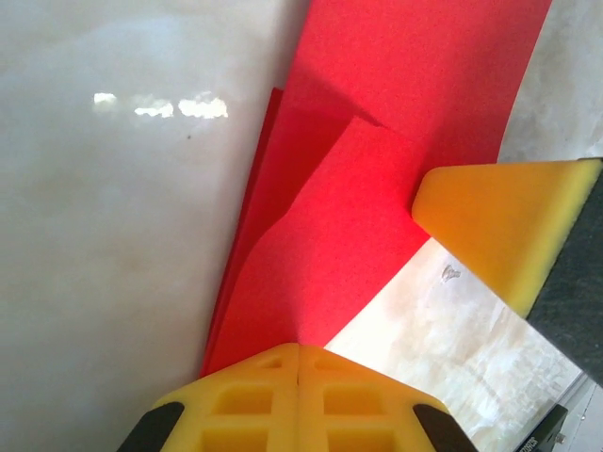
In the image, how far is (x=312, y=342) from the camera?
0.096 meters

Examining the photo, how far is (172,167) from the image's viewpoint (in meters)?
0.061

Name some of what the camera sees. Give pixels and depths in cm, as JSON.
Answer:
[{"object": "sheet", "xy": [377, 188], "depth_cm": 9.3}]

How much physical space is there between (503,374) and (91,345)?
23.8 centimetres

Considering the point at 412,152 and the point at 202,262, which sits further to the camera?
the point at 412,152

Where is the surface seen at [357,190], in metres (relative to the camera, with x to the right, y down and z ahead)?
(0.015, -0.009, 0.088)

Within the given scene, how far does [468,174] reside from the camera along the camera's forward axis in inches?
3.43

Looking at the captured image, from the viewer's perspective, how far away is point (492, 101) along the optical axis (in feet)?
0.373

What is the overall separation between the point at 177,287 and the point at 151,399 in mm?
24

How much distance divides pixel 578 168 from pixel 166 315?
0.262 feet

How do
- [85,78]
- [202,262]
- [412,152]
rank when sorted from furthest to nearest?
[412,152] > [202,262] > [85,78]

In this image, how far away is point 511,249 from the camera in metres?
0.074

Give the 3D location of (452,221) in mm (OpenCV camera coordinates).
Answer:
(37, -2, 88)

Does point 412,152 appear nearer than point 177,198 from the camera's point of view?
No

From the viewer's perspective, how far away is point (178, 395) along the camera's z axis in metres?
0.067

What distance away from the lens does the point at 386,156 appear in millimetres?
91

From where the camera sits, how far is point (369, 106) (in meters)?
0.082

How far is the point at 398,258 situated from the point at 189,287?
6.3cm
